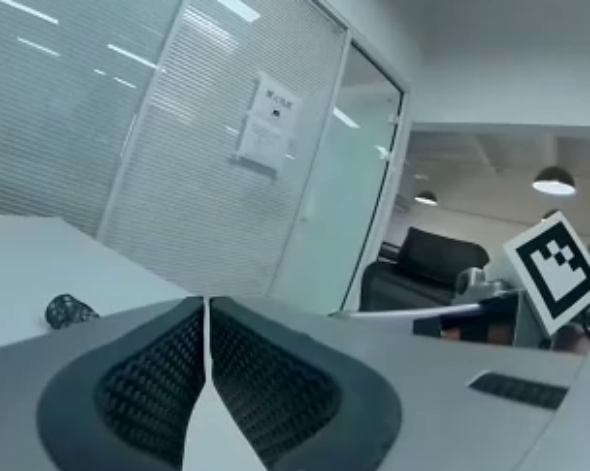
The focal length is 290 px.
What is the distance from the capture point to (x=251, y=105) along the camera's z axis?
137.0cm

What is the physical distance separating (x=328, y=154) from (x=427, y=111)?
4.455 feet

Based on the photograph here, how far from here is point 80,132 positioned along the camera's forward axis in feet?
2.810

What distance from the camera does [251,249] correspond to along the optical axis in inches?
65.71

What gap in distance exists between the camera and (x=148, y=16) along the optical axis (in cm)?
86.7

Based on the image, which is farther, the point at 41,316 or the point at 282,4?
the point at 282,4

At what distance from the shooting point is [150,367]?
77 mm

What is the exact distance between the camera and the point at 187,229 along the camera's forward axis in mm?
1337

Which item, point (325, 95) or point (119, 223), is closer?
point (119, 223)

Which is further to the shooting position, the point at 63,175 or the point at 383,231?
the point at 383,231

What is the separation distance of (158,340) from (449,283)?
1.046 metres

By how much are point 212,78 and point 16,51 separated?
0.852 m

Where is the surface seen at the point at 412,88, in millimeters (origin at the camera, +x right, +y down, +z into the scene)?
(1156, -1284, 2543)

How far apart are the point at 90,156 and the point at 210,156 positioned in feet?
1.827

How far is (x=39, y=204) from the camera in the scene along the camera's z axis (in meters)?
0.835

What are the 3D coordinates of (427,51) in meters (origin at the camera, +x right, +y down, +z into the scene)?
(1.457, -1.733, 2.620)

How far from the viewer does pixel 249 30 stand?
122.0cm

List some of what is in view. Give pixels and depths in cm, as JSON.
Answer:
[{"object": "small dark roll", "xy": [68, 313], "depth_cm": 38.6}]
